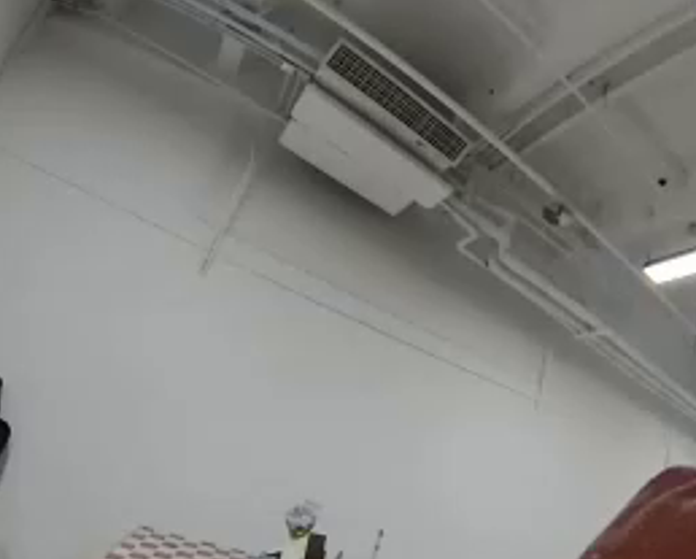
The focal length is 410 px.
[INFO] Euclidean distance pixel (200, 265) to pixel (565, 538) (m): 3.24
[INFO] estimated depth of pixel (322, 41) (m): 2.38
[INFO] pixel (368, 409) depth from viewpoint (m): 2.43
[INFO] pixel (565, 538) range from camera (m): 2.51
